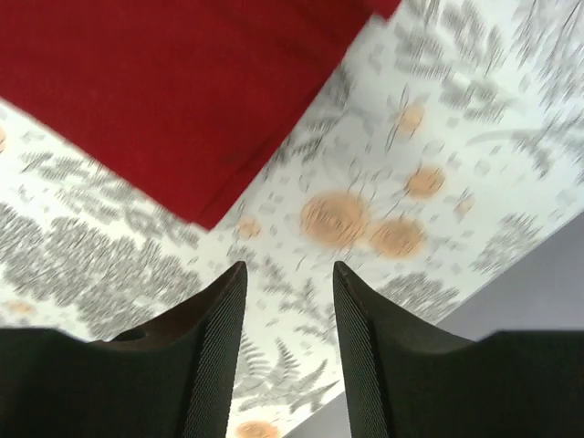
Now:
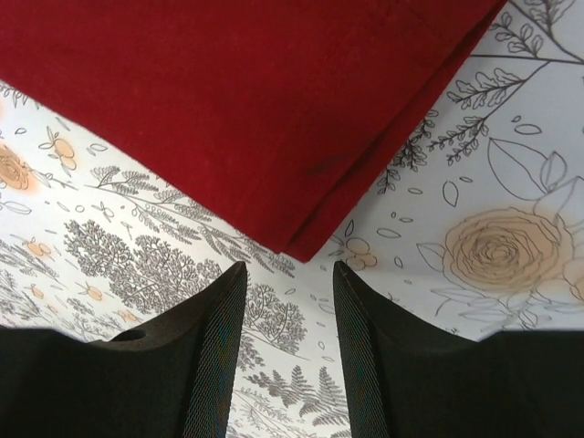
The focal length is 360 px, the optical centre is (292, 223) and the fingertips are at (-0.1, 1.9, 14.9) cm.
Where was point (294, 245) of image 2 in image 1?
[201, 220]
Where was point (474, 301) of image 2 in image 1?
[319, 256]
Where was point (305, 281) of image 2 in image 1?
[207, 249]
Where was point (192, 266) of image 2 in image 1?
[107, 244]
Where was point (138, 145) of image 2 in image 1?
[84, 137]
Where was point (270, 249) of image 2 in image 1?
[183, 224]
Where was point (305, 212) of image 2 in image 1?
[214, 192]
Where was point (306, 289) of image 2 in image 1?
[207, 256]
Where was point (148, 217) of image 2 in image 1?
[71, 199]
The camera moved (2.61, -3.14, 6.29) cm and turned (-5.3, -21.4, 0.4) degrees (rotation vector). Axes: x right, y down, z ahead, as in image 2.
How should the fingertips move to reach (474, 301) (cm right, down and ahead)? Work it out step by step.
Match in image 1: (319, 256)
Lens distortion: small
Corrected for the turn = (319, 256) rotated by (5.3, 21.4, -0.4) degrees = (465, 223)
Disparity in y = 223 - 301 = -78 px
Pixels from centre = 223 - 223 = 0 px
Depth = (focal length * move down - pixels from centre * move ahead) / disparity = (360 * (-3.14) - 0 * 6.29) / (-78) = (-1130.4 - 0) / (-78) = -1130.4 / (-78) = 14.5 cm
Right of the camera = (x - centre x) * depth / focal length = (474 - 292) * 14.5 / 360 = 7.3 cm
Down from the camera = (y - centre y) * depth / focal length = (301 - 223) * 14.5 / 360 = 3.1 cm
From the fingertips = (right, down, depth) - fingertips = (7.3, 3.1, 14.5) - (-0.1, 1.9, 14.9) = (7.4, 1.2, -0.4) cm
Between the fingers? no
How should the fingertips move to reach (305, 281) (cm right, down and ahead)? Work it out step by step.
Match in image 1: (207, 249)
Lens distortion: small
Corrected for the turn = (207, 249) rotated by (5.3, 21.4, -0.4) degrees = (344, 215)
Disparity in y = 215 - 281 = -66 px
Pixels from centre = 215 - 223 = -8 px
Depth = (focal length * move down - pixels from centre * move ahead) / disparity = (360 * (-3.14) - (-8) * 6.29) / (-66) = (-1130.4 - (-50.32)) / (-66) = -1080.08 / (-66) = 16.4 cm
Right of the camera = (x - centre x) * depth / focal length = (305 - 292) * 16.4 / 360 = 0.6 cm
Down from the camera = (y - centre y) * depth / focal length = (281 - 223) * 16.4 / 360 = 2.6 cm
From the fingertips = (right, down, depth) - fingertips = (0.6, 2.6, 16.4) - (-0.1, 1.9, 14.9) = (0.7, 0.7, 1.5) cm
Between the fingers? maybe
